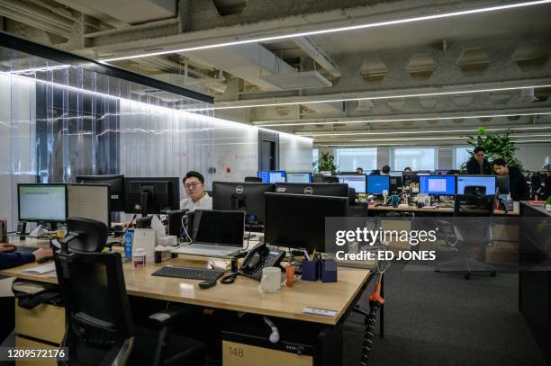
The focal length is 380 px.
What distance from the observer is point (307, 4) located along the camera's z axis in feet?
12.4

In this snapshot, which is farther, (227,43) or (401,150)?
(401,150)

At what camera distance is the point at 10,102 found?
431cm

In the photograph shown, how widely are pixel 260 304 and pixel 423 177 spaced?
5.34 m

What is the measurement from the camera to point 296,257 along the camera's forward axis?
9.03 ft

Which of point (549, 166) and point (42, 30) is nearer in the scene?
point (42, 30)

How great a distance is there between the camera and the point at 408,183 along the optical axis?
24.3ft

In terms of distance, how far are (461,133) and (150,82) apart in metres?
11.3

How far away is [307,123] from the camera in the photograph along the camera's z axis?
35.8ft

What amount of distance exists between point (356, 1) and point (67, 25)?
3890 mm

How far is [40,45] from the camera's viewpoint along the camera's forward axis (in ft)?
14.8

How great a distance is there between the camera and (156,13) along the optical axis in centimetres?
421

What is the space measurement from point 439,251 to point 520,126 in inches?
323

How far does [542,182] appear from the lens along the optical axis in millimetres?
9656

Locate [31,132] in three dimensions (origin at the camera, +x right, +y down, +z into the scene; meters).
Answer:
(-2.88, -0.60, 4.53)

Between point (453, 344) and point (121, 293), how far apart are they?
8.41ft

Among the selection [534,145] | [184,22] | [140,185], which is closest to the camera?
[140,185]

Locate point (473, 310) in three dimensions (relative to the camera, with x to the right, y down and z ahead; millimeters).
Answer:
(1925, 1245, 3730)

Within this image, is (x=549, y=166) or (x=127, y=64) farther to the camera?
(x=549, y=166)

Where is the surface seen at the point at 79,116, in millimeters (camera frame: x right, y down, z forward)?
(-2646, -900, 5176)

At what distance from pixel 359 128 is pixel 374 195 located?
6.83 metres

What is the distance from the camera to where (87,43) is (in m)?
4.92

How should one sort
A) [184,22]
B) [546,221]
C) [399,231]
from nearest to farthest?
[546,221]
[184,22]
[399,231]
